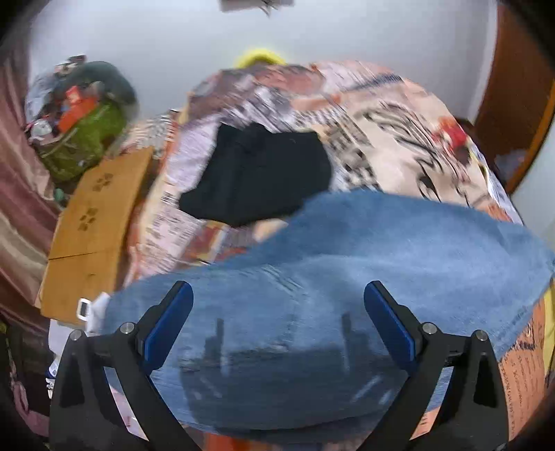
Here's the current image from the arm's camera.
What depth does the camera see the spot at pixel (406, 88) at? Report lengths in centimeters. 43.3
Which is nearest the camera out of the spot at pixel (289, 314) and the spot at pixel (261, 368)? spot at pixel (261, 368)
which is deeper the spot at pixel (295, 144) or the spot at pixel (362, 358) spot at pixel (295, 144)
